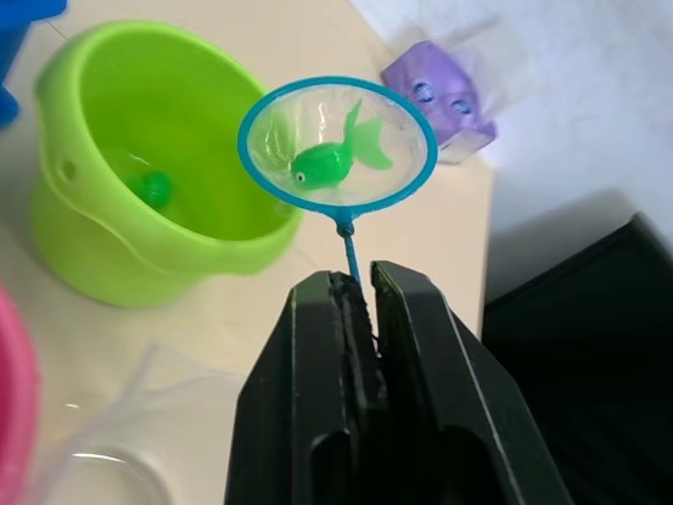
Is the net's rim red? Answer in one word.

Blue.

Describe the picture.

A black gripper holds a small net with a toy fish in it above a table with a bucket, a soft purple pack and other colourful items.

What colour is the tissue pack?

The tissue pack is purple.

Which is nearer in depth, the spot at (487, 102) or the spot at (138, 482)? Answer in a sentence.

The spot at (138, 482) is nearer the lens.

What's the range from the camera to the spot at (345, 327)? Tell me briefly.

Close to 73 millimetres.

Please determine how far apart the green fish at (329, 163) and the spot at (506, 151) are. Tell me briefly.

Around 615 millimetres.

